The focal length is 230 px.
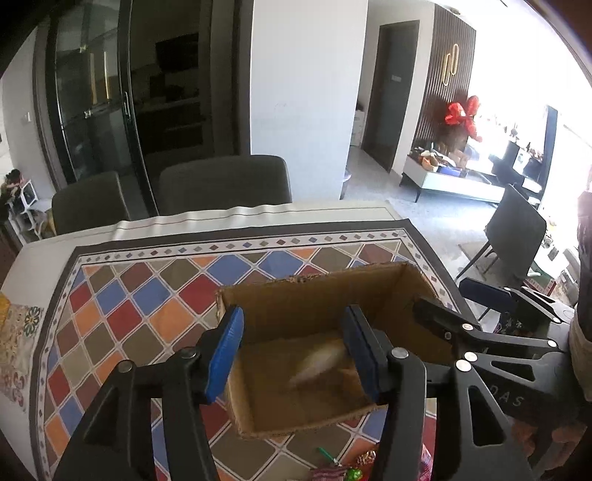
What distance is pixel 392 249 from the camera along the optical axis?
49.4 centimetres

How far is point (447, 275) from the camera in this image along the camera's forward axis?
44.0 cm

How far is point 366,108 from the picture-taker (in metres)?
2.76

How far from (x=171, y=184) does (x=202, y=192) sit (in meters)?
0.09

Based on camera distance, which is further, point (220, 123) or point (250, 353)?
point (220, 123)

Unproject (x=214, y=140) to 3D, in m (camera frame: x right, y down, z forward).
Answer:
(-0.514, -0.727, 1.298)

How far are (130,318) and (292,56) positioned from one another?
1244mm

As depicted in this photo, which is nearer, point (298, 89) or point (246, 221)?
point (246, 221)

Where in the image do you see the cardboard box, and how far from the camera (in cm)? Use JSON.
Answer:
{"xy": [318, 307], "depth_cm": 27.4}

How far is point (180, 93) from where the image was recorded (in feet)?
7.50

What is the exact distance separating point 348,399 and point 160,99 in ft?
11.62

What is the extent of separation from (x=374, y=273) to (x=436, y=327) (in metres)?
0.14

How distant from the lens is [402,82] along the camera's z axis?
198.4 centimetres

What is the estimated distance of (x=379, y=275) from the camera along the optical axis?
259mm

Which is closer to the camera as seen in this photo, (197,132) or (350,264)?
(350,264)

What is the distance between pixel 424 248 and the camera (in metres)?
0.50

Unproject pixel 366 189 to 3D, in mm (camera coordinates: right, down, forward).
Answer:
(751, -640, 2202)

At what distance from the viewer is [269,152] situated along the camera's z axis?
1.21m

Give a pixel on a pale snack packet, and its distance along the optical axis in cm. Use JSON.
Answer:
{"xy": [318, 364], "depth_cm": 29.6}
